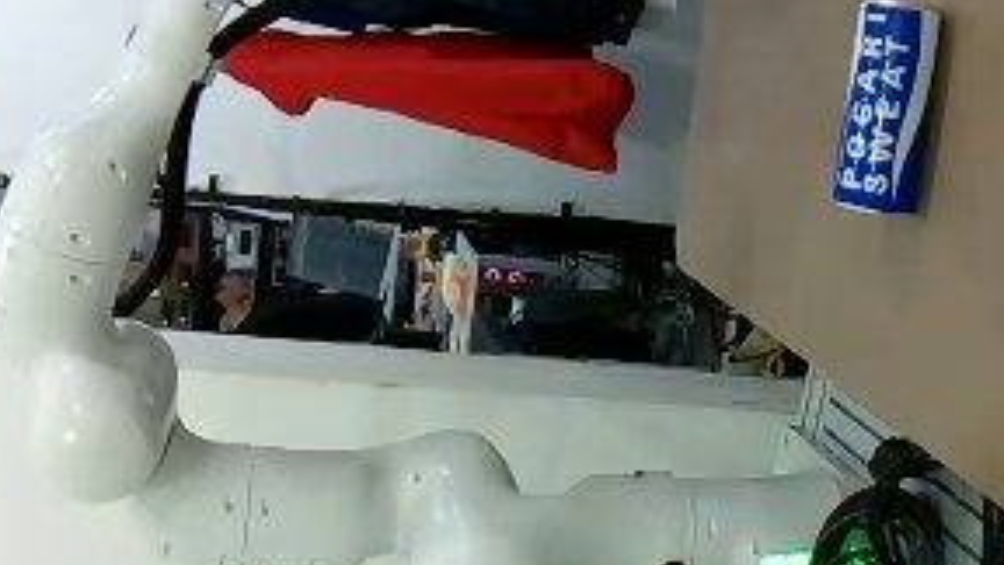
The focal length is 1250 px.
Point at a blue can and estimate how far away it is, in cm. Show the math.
Position in the image: (894, 54)
Edge pixels: (873, 212), (903, 4)
Span in the image = sqrt((903 - 873)^2 + (212 - 4)^2) = 210 px
Actual span: about 13.0 cm
Depth = focal length * actual span / span in the image = 1250 * 13.0 / 210 = 77.4 cm
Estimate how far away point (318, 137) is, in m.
2.679
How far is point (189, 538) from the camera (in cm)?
100.1
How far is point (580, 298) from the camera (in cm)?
413.7
